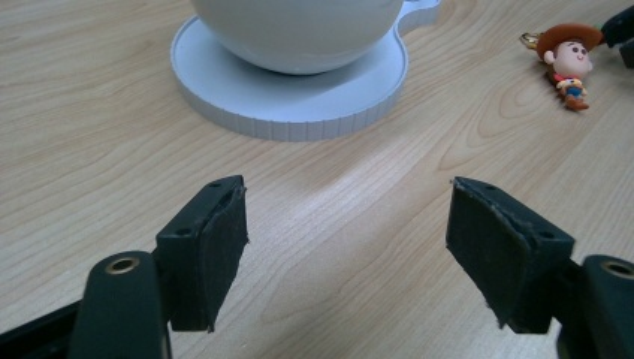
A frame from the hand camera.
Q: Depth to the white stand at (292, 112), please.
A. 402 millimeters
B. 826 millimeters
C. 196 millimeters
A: C
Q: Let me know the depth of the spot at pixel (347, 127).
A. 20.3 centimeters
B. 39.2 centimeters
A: A
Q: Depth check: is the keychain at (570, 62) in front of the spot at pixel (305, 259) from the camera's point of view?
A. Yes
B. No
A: B
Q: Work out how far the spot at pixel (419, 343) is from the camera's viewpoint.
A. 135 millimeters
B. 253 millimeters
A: A
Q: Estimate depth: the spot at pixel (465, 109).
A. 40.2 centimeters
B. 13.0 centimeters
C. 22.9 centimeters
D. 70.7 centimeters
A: C
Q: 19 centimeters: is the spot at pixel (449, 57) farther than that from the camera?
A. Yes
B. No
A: A
